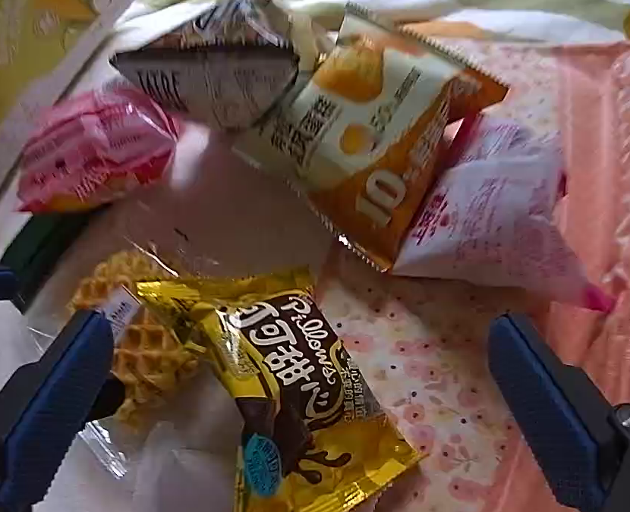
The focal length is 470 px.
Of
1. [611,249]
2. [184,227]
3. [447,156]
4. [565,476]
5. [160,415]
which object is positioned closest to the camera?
[565,476]

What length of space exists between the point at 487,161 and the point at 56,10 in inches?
12.93

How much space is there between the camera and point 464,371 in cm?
19.3

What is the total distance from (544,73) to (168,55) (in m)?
0.225

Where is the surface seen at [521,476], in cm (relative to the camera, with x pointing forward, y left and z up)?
(16.7, -8.5, -9.5)

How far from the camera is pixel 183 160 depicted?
27.6 cm

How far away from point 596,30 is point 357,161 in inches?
19.46

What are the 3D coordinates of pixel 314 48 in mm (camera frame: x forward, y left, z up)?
(234, 0, 112)

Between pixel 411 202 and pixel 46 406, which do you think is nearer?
pixel 46 406

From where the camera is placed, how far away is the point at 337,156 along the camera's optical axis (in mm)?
205

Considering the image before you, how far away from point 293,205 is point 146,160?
0.262 feet

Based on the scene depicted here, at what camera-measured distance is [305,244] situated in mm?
235

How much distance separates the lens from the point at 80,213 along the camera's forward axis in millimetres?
265

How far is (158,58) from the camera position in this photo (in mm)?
211

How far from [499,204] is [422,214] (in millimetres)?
49

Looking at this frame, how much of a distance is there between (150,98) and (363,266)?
0.473 feet

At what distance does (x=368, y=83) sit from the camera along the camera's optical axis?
0.205 metres

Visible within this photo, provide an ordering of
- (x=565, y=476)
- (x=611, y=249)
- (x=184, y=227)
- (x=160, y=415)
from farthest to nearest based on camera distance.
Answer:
(x=184, y=227) → (x=160, y=415) → (x=611, y=249) → (x=565, y=476)

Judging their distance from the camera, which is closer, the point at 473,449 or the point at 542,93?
the point at 473,449

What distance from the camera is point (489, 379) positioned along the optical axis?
18.9cm

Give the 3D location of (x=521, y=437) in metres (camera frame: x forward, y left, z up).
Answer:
(0.175, -0.087, -0.080)

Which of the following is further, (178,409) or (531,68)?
(531,68)

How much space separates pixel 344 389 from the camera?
0.541ft
